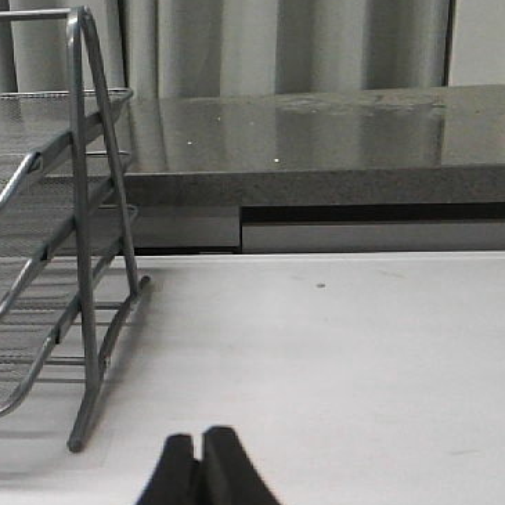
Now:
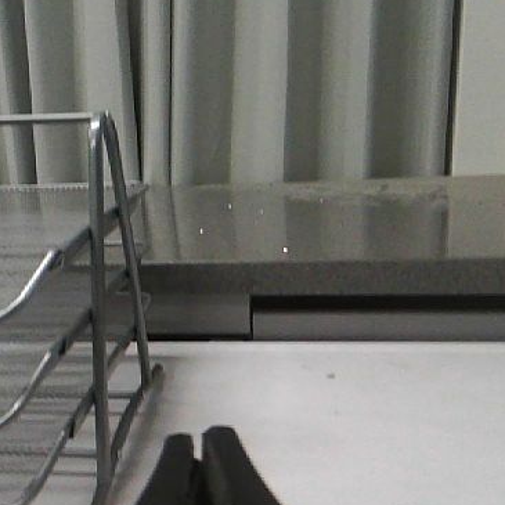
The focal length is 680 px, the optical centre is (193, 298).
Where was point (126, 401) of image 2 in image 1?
[114, 312]
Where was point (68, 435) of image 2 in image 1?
[54, 341]
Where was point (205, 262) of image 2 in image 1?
[193, 172]
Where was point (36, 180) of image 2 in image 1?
[16, 90]
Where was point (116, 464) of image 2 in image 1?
[105, 371]
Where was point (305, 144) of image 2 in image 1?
[298, 54]
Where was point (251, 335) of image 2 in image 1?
[240, 247]
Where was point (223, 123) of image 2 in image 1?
[213, 32]
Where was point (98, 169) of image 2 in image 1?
[77, 68]
